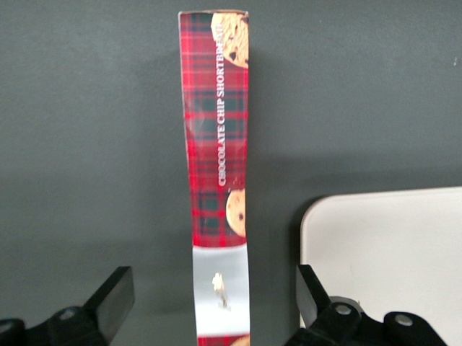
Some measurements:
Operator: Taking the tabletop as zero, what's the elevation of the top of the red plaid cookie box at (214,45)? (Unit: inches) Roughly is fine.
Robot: 3 inches
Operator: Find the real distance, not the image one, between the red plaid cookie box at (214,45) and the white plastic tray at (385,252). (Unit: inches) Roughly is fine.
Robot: 10 inches
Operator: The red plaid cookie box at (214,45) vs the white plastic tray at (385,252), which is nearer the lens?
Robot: the red plaid cookie box
